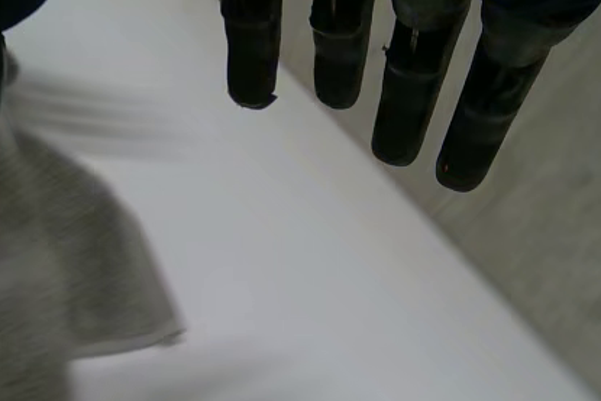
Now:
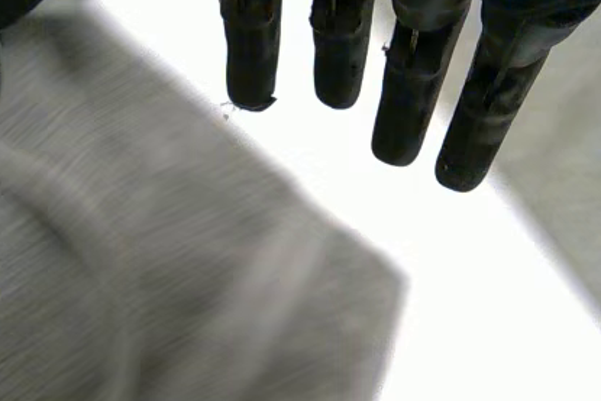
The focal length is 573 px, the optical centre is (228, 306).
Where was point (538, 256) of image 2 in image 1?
[492, 305]
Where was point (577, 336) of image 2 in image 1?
[538, 379]
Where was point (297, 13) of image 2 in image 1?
hidden
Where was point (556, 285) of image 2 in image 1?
[513, 331]
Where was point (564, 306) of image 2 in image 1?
[522, 351]
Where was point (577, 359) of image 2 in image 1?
out of view
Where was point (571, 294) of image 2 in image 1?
[527, 338]
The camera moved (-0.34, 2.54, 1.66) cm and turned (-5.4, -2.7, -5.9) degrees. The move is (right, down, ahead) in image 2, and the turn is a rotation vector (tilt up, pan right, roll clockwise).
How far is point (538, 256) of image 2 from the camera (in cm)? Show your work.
In image 1: (492, 305)
Lens distortion: small
With the camera's turn undone = (492, 305) rotated by (5.4, 2.7, 5.9) degrees = (528, 280)
Shift in y = 280 - 256 = 24 px
Pixels from centre = 280 - 306 = -26 px
Depth = (focal length * move down - pixels from centre * move ahead) / shift = (573 * 2.54 - (-26) * 1.66) / 24 = (1455.42 - (-43.16)) / 24 = 1498.58 / 24 = 62.4 cm
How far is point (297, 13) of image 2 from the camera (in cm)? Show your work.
In image 1: hidden, so can't triangulate
Depth by eye: about 64.4 cm
